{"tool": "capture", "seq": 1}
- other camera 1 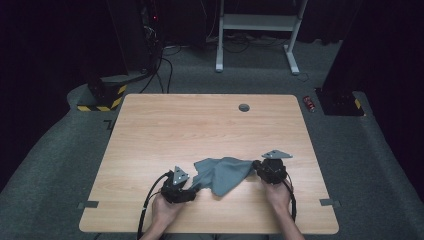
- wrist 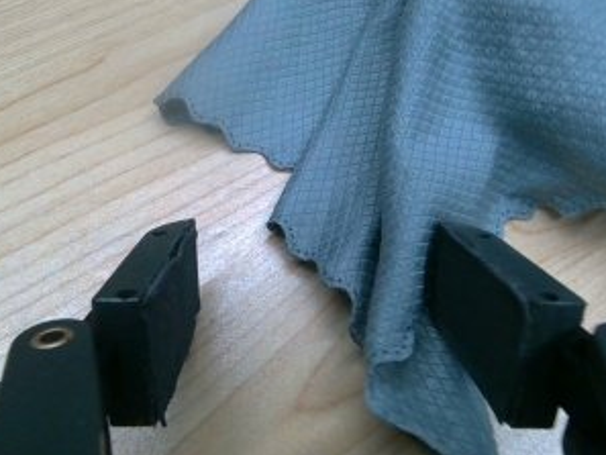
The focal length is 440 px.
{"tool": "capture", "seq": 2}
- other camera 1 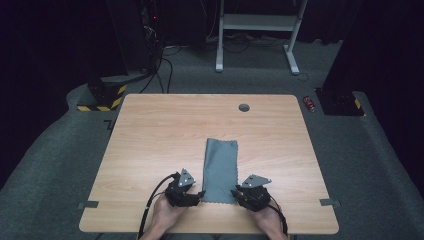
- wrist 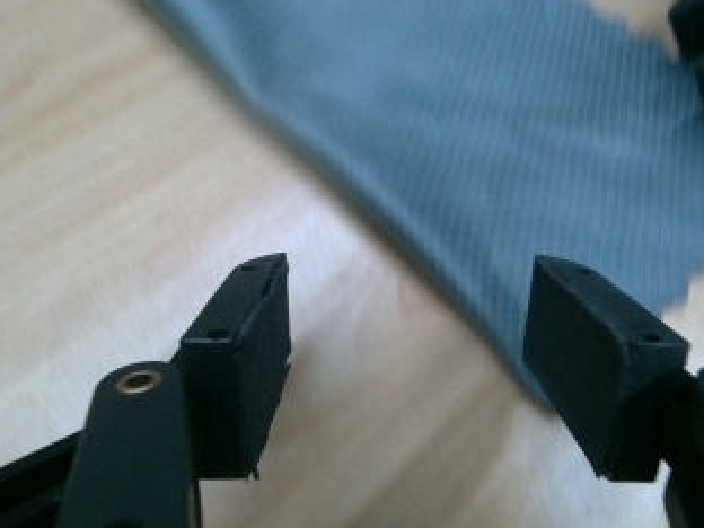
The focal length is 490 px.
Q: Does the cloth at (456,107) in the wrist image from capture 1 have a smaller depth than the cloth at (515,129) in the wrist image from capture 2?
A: Yes
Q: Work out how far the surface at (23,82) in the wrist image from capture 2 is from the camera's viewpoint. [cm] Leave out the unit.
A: 15.4
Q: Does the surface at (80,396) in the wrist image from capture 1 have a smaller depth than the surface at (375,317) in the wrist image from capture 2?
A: Yes
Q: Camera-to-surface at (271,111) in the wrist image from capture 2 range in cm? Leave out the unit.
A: 14.7
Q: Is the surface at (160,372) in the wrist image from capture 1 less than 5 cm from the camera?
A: No
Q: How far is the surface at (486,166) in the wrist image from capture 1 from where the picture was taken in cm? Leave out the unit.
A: 11.1
